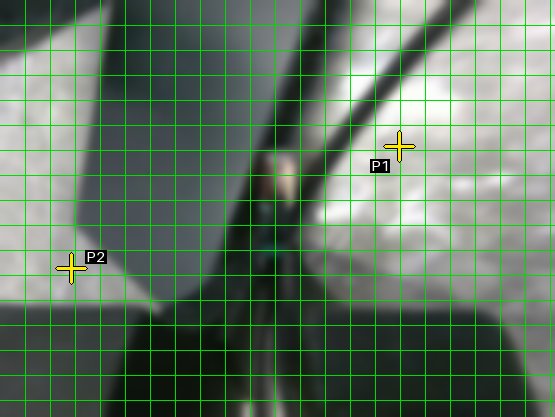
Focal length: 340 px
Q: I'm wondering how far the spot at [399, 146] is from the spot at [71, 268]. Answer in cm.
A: 24.5 cm.
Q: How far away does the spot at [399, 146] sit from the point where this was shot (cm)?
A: 12.4 cm.
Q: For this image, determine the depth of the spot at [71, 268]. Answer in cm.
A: 25.0 cm.
